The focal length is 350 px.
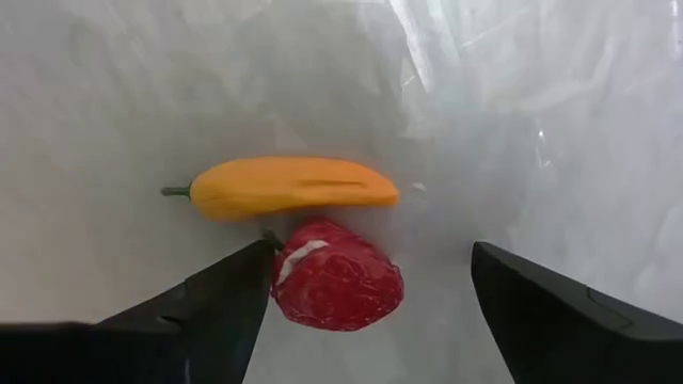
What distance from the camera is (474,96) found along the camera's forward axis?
3.83 inches

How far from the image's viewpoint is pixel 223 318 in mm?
71

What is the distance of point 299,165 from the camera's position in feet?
0.307

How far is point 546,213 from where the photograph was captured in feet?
0.362

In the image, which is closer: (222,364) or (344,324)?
(222,364)

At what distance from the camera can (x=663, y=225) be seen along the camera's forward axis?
0.371 ft

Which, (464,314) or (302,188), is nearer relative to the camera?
(302,188)

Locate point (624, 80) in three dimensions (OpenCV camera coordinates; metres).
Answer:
(0.080, -0.032, 0.097)

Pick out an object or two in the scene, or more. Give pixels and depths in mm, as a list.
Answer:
- smooth orange carrot-like stick (285, 186): 93 mm

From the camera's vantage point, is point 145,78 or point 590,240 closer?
point 145,78

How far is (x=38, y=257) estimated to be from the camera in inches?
4.34

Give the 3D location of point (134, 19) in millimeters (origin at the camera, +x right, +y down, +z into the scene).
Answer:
(-53, -45, 88)

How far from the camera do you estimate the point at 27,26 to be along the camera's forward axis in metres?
0.088

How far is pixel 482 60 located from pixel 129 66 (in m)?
0.095

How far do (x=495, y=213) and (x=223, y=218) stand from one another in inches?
3.26

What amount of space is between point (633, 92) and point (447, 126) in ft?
0.177

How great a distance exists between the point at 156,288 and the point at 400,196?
87 millimetres

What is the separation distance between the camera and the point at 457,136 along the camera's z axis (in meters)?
0.101
